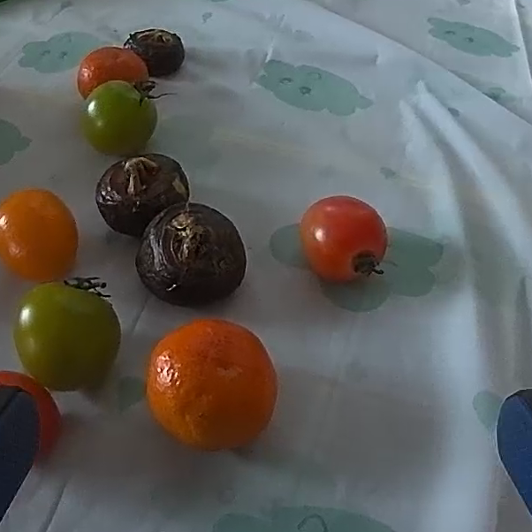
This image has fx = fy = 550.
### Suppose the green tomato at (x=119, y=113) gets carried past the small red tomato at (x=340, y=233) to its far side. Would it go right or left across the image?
Right

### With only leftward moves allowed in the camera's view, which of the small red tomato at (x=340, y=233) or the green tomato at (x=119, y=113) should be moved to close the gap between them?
The small red tomato

